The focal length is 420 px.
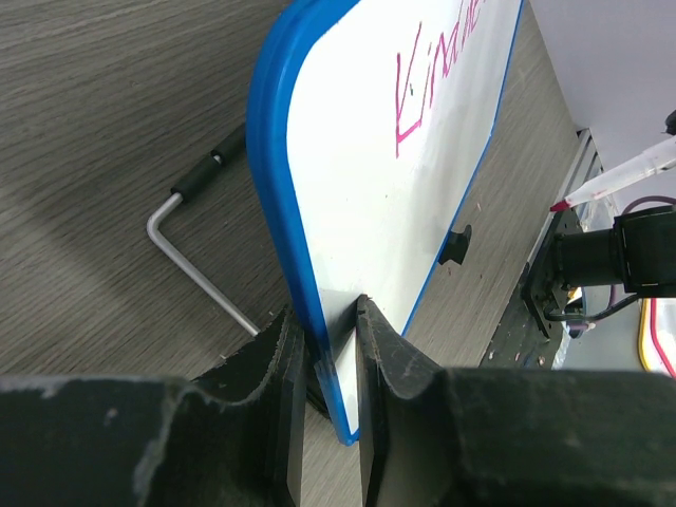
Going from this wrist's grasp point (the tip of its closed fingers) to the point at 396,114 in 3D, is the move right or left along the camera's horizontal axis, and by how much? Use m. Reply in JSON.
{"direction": "right", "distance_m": 0.021}

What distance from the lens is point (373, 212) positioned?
0.14m

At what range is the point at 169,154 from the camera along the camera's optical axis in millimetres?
194

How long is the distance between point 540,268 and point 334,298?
39.0 centimetres

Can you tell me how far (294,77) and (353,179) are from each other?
0.138 feet

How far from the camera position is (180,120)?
199mm

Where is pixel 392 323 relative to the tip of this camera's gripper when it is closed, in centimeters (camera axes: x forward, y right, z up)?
(6.9, 3.1, -1.7)

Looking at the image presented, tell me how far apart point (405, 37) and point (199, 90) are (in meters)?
0.13

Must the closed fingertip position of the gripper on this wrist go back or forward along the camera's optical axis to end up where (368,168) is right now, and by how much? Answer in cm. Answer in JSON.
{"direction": "back", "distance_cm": 3.0}

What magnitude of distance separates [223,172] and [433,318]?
195 mm

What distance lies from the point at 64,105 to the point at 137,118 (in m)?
0.03

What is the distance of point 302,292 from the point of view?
4.00 inches

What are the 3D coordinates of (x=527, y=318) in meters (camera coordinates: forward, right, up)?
(0.430, 0.197, -0.065)

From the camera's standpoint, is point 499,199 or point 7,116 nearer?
point 7,116

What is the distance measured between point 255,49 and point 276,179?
193 millimetres

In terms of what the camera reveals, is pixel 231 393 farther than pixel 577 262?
No

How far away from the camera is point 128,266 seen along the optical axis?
0.18m

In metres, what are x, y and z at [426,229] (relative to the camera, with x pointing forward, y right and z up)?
(0.230, 0.048, 0.014)

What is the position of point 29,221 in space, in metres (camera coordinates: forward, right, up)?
(0.154, -0.117, 0.013)

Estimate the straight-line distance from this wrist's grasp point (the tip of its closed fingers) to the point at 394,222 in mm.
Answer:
43

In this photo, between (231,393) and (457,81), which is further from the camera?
(457,81)

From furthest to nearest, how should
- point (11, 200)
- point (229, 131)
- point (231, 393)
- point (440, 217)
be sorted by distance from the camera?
point (440, 217), point (229, 131), point (11, 200), point (231, 393)

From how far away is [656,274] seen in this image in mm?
387

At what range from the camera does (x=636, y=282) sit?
1.315 ft

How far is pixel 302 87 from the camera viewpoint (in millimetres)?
76

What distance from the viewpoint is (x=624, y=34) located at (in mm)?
548

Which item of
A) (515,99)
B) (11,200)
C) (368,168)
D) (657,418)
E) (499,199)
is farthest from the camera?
(515,99)
